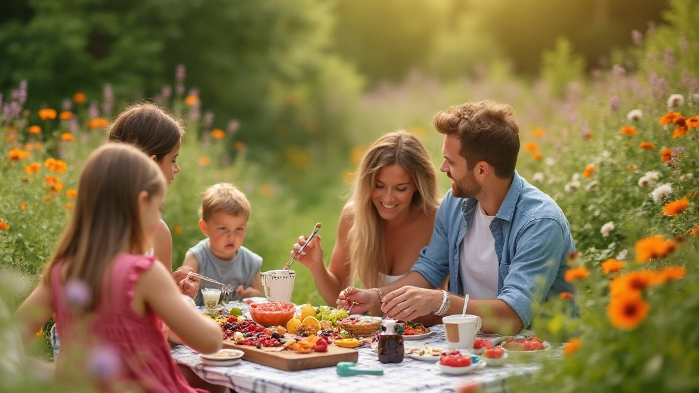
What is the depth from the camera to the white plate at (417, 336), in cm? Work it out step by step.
Edges: (402, 337), (434, 333)
Real size across the line of sight ≈ 14.1 cm
Apparent size = √((434 − 402)² + (337 − 333)²) = 32 px
Focal length ≈ 700 px
Depth = focal length × real size / apparent size = 700 × 14.1 / 32 = 308.4 cm
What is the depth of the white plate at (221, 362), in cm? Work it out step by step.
Edges: (201, 362), (241, 362)
Real size across the line of sight ≈ 15.0 cm
Apparent size = 241 − 201 = 40 px
Depth = focal length × real size / apparent size = 700 × 15.0 / 40 = 262.5 cm
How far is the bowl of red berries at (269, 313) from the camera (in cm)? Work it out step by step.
Edges: (250, 315), (295, 311)
Real size across the line of sight ≈ 20.9 cm
Apparent size = √((295 − 250)² + (315 − 311)²) = 45 px
Depth = focal length × real size / apparent size = 700 × 20.9 / 45 = 325.1 cm
